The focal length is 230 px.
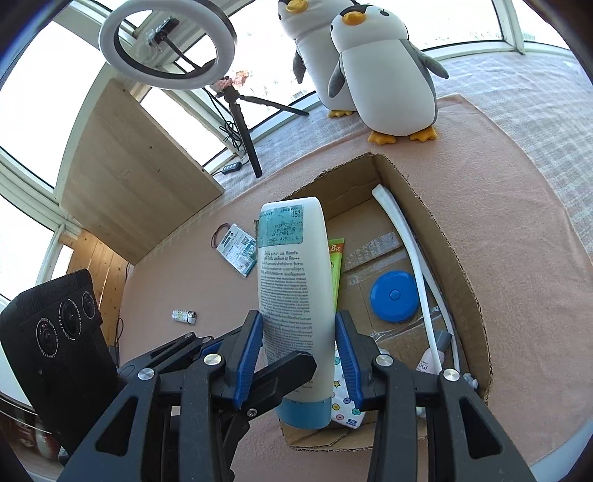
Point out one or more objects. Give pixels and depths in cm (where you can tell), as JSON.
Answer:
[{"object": "tripod", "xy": [241, 128], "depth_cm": 38.7}, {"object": "white lotion tube", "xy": [293, 278], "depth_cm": 10.9}, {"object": "patterned pack", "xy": [345, 404], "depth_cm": 16.3}, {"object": "open cardboard box", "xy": [463, 282], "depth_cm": 13.2}, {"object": "rubber band", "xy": [214, 237]}, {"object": "wooden board", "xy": [137, 174], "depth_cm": 43.9}]

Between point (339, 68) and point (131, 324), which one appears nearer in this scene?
point (339, 68)

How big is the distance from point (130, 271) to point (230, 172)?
61.2 centimetres

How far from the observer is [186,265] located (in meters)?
0.466

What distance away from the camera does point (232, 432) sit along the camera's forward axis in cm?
6.9

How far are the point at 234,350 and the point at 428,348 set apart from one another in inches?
6.74

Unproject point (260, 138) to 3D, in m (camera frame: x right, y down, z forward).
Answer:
(-0.094, -0.300, 0.518)

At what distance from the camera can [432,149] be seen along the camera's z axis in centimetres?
24.9

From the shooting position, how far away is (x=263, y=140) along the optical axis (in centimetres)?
51.2

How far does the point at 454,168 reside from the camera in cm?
22.2

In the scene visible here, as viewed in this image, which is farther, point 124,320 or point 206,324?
point 124,320

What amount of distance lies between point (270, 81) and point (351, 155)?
305 mm

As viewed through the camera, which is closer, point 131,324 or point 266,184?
point 266,184

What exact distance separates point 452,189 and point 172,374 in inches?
11.84

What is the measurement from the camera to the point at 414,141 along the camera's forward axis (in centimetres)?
26.9

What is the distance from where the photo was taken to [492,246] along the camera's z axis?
0.558ft

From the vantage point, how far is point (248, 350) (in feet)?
0.284

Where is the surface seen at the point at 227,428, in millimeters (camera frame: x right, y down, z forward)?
(-28, 67, 68)
